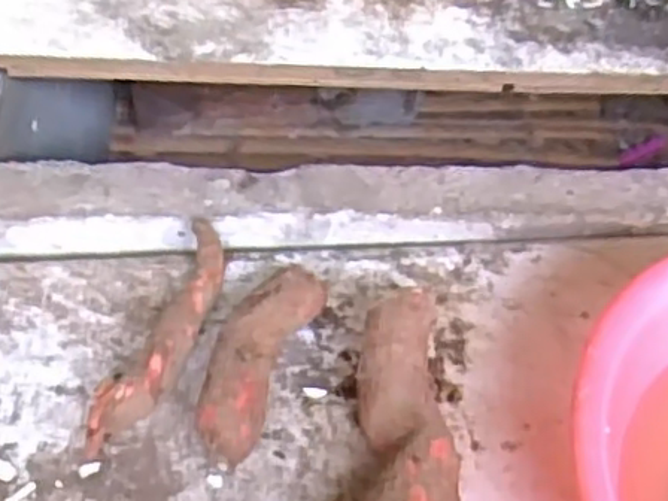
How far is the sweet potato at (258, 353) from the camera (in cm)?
67.3
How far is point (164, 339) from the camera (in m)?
0.671
